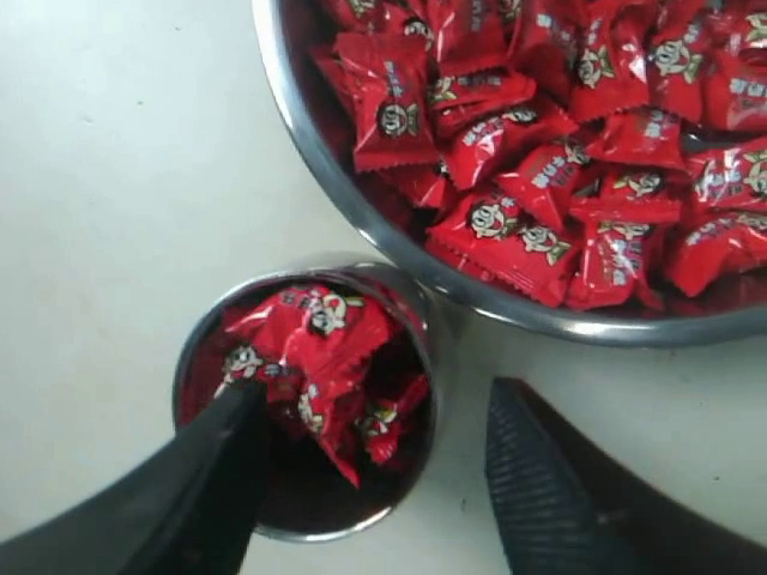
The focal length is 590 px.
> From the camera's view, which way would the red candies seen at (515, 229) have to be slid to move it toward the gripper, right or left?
left
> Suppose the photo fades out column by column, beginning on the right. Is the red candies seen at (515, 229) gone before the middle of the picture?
yes
